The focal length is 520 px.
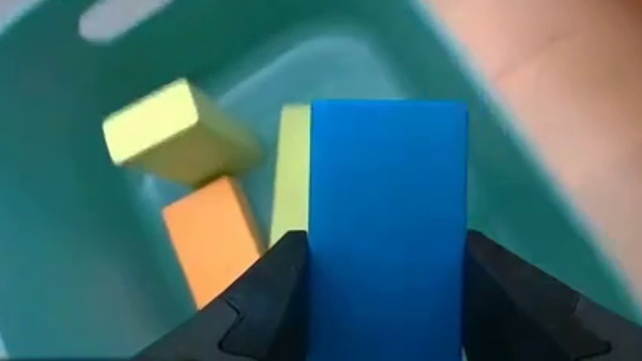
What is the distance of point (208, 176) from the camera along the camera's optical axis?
18.9cm

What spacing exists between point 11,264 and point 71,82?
0.195 ft

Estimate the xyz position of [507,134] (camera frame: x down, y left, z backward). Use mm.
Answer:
(-13, -53, -145)

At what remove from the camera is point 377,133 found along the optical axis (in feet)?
0.32

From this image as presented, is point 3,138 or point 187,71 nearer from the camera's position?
point 3,138

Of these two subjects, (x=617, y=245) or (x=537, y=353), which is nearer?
(x=537, y=353)

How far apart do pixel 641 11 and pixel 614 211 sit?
0.07m

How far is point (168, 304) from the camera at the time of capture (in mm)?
196

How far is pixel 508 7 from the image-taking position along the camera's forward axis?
0.641ft

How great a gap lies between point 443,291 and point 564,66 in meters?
0.13

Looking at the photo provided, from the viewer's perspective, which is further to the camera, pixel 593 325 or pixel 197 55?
pixel 197 55

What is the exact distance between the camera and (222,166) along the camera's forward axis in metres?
0.18

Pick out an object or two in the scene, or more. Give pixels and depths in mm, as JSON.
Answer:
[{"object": "blue block", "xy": [387, 256], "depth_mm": 96}]

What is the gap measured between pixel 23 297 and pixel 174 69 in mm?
91

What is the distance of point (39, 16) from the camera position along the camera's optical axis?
0.15m

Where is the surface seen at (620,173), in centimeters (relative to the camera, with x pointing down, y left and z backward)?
(-0.3, -10.5, -17.9)

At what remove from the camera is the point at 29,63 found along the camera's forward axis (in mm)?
153

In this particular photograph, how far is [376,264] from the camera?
9.6 centimetres
